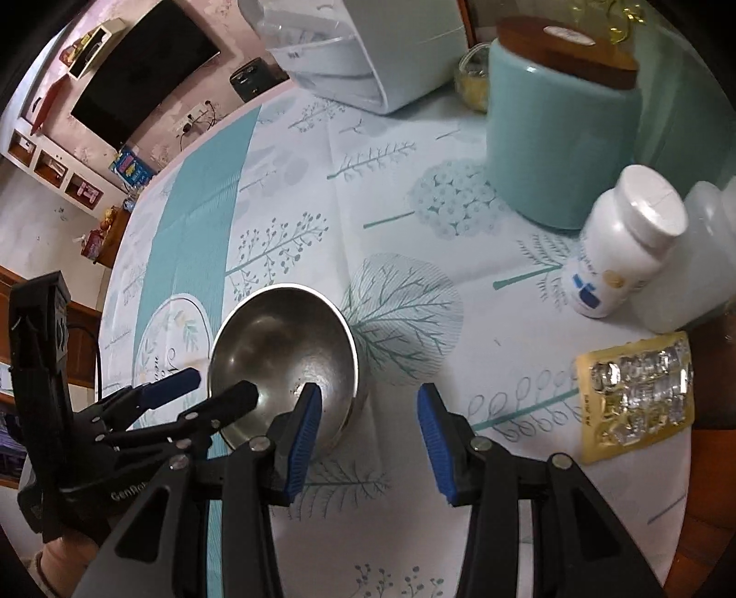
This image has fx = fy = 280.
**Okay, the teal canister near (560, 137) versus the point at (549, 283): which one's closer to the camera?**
the teal canister near (560, 137)

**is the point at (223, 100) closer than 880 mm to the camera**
no

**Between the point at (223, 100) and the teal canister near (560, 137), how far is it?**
2025 mm

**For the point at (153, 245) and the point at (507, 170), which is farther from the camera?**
the point at (153, 245)

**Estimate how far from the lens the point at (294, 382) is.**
173 mm

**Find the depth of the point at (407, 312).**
195 mm

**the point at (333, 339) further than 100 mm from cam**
yes

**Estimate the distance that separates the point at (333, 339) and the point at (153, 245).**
451 mm

